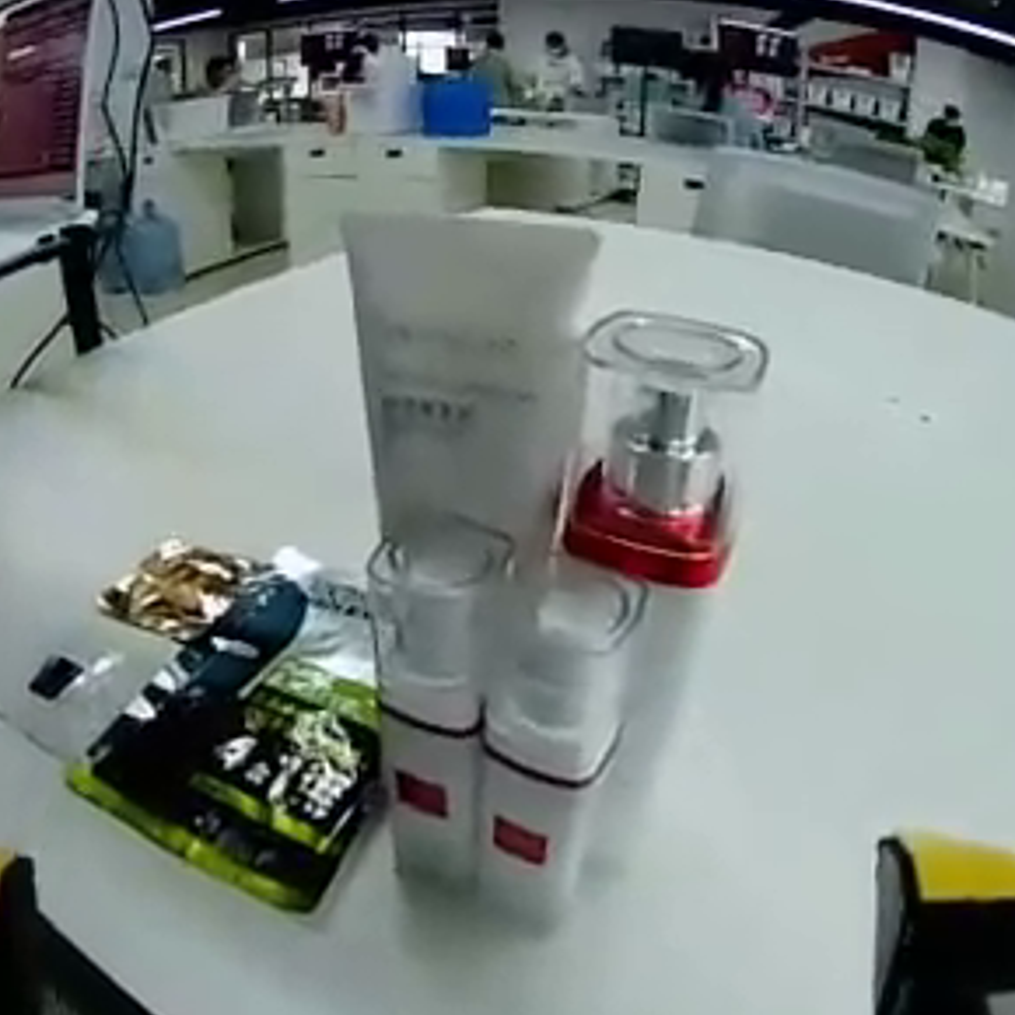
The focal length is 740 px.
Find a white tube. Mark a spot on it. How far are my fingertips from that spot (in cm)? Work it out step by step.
Where the fingertips would meet: pixel (518, 830), depth: about 12.8 cm
White tube: pixel (470, 302), depth: about 15.3 cm
Ahead = object depth - fingertip depth = 15.3 - 12.8 = 2.5 cm
Right of the fingertips: about -0.8 cm
Down from the fingertips: about -10.4 cm
Distance = sqrt(ahead^2 + right^2 + down^2) = sqrt(2.5^2 + (-0.8)^2 + (-10.4)^2) = 10.7 cm
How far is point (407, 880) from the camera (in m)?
0.216
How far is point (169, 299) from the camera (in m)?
3.195
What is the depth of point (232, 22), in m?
4.626
